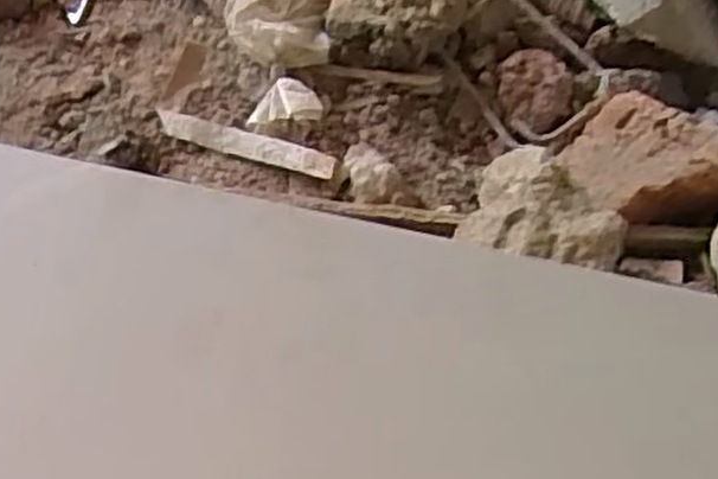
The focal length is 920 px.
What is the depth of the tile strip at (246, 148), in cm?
53.5
